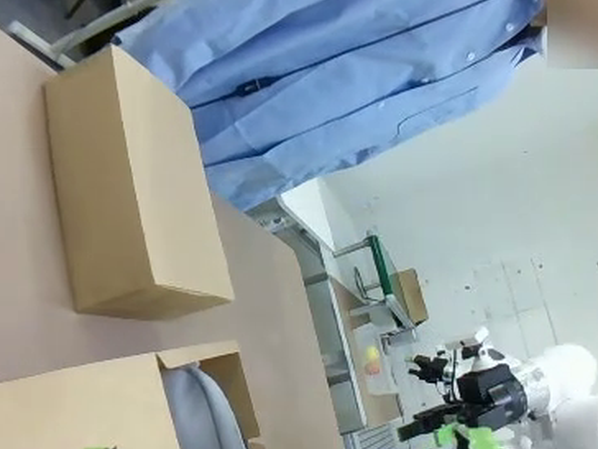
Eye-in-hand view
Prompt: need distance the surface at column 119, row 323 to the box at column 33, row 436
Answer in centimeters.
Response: About 24.5 cm, straight-line.

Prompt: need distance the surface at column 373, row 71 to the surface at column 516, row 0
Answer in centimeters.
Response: About 23.9 cm, straight-line.

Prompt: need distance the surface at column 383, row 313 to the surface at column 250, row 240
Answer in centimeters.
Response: About 136.6 cm, straight-line.

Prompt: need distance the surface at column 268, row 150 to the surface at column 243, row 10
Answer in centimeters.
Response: About 25.5 cm, straight-line.

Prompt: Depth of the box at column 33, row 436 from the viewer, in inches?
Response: 12.1 in from the camera.

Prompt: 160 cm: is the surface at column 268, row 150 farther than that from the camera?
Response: No

